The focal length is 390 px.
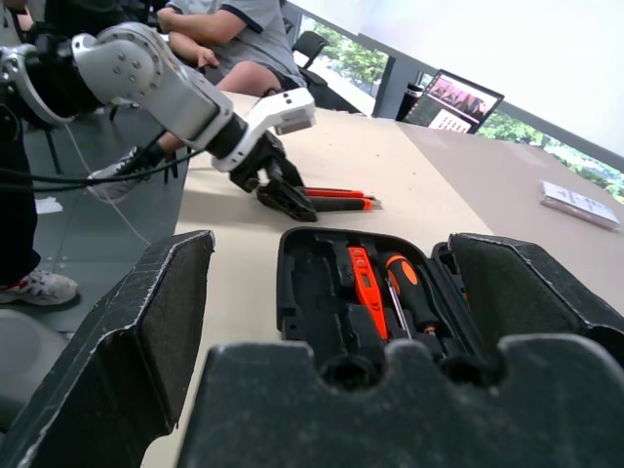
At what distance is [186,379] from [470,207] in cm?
56.3

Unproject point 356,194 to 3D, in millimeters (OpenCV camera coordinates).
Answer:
(58, -45, 463)

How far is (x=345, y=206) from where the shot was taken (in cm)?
45.1

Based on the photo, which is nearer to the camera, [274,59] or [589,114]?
[589,114]

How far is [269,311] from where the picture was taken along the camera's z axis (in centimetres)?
30.3

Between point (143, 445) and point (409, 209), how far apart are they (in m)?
0.485

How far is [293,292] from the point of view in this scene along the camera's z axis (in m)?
0.311

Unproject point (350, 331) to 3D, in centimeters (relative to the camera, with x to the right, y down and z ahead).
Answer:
(3.1, 7.2, 27.6)

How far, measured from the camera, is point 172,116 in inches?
13.21

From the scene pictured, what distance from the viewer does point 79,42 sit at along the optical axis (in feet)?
0.967

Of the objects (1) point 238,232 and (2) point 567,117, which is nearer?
(1) point 238,232

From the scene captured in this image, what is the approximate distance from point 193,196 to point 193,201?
0.012m

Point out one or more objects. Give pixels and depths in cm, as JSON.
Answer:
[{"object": "open case", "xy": [317, 285], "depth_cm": 32.5}]

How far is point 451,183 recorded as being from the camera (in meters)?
0.631

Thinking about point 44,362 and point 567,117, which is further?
point 567,117

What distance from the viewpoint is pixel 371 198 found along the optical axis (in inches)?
18.86

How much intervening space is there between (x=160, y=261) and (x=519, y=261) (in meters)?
0.067

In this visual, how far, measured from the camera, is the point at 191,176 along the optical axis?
0.456 m
